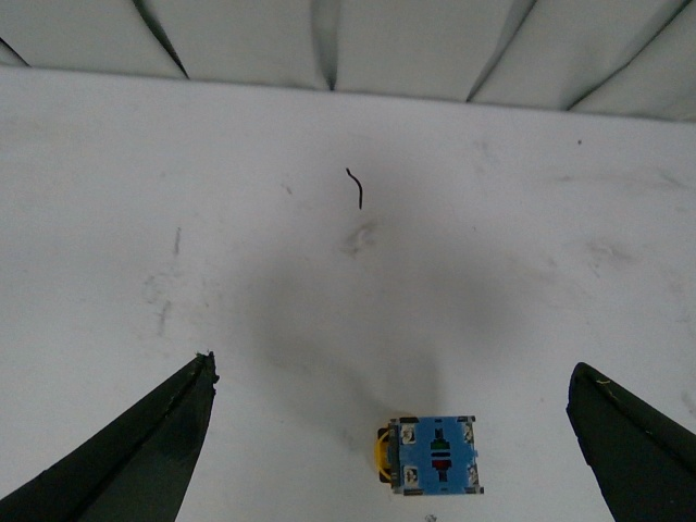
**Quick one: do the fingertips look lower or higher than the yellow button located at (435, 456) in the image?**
higher

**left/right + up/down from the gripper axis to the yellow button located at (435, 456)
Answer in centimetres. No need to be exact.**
3 centimetres to the right, 8 centimetres down

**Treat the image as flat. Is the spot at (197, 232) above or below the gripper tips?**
above

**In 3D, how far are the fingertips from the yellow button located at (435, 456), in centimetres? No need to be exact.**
9 centimetres

